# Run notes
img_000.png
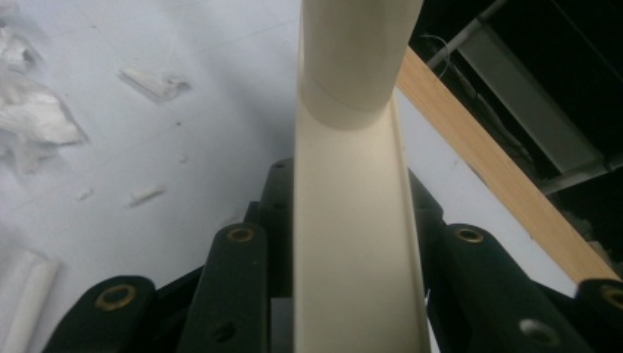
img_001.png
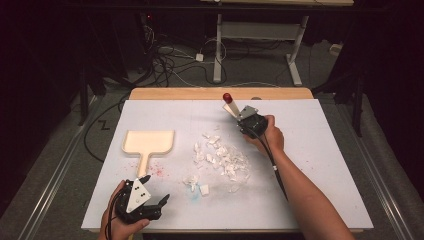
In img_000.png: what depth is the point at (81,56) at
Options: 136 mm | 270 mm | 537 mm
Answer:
136 mm
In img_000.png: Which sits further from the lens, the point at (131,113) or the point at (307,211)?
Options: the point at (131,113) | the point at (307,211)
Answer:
the point at (131,113)
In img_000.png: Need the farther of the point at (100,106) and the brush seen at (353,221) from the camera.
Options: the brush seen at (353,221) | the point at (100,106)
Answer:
the point at (100,106)
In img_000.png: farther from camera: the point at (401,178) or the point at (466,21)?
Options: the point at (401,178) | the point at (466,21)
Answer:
the point at (466,21)
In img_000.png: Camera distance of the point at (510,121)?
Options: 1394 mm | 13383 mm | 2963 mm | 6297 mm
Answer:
1394 mm
